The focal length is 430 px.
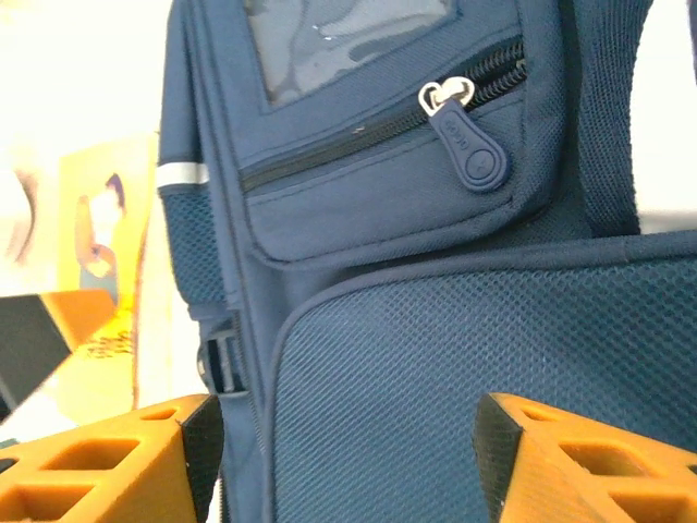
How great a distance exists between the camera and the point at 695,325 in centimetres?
8.6

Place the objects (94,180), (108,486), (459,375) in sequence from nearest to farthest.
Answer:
(108,486) < (459,375) < (94,180)

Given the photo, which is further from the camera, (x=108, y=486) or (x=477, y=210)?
(x=477, y=210)

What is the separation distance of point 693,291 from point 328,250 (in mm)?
98

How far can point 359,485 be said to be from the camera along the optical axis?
12.9 cm

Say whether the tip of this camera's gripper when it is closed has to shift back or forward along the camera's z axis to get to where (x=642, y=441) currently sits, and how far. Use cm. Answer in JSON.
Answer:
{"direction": "back", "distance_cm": 2.4}

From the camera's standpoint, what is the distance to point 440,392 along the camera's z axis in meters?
0.120

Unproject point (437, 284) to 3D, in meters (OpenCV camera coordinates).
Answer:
(0.026, 0.007, 0.121)

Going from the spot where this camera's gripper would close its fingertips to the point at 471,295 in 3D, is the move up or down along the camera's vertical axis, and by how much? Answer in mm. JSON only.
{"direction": "up", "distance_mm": 24}

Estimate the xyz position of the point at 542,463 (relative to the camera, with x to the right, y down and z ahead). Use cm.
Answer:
(3.0, 3.1, 6.4)

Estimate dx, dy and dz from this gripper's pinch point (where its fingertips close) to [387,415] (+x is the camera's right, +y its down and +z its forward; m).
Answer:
(0.012, 0.013, 0.034)

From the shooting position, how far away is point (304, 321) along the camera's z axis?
154 millimetres

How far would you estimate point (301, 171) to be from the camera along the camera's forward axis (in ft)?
0.506

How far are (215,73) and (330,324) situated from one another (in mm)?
115

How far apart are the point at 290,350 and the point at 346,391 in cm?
3.0

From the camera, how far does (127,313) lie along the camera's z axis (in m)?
0.314

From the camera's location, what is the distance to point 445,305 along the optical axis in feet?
0.391

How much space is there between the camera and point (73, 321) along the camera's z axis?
227 mm

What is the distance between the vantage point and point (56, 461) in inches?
2.55

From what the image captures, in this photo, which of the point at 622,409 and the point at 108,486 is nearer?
the point at 108,486

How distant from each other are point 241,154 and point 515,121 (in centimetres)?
10.3

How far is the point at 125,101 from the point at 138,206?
8.5cm

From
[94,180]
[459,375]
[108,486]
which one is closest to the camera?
[108,486]

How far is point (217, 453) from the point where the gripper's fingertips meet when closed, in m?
0.030

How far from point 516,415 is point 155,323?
0.885ft

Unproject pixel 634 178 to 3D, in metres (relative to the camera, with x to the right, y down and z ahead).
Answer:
(0.065, -0.018, 0.095)

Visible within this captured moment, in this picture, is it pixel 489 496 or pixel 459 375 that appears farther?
pixel 459 375
